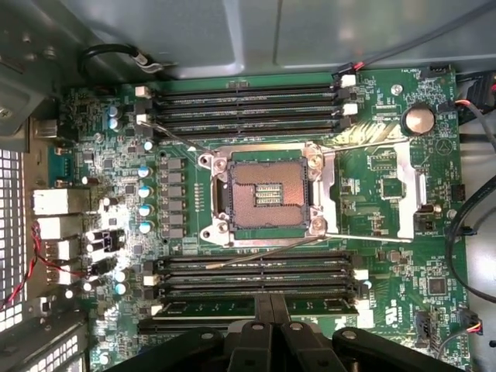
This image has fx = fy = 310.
In reality, the square processor socket near (267, 190) is 59 millimetres wide.
The camera's distance to the square processor socket near (267, 190) comes out to 229 millimetres.
The estimated distance from the motherboard near (209, 172) to the square processor socket near (267, 190) is 46 millimetres.
